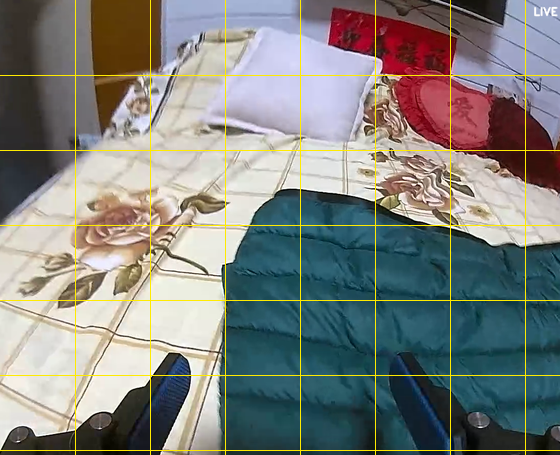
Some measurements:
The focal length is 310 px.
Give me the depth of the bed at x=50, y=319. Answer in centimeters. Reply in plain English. Depth: 26.7 cm.
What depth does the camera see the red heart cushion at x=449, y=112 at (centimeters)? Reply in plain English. 97.5 cm, roughly.
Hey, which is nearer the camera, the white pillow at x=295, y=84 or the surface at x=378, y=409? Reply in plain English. The surface at x=378, y=409.
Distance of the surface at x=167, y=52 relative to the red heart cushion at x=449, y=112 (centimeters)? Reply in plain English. About 109.6 cm apart.
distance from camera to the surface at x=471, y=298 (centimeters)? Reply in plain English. Roughly 19.1 cm.
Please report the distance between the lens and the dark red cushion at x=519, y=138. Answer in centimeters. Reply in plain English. Roughly 95.9 cm.
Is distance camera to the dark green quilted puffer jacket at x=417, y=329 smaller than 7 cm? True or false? False
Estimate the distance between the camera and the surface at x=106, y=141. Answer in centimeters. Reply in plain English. That's 64.4 cm.
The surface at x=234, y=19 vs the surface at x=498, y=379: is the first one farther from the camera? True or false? True
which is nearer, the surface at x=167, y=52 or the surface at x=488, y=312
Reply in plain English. It looks like the surface at x=488, y=312 is nearer.
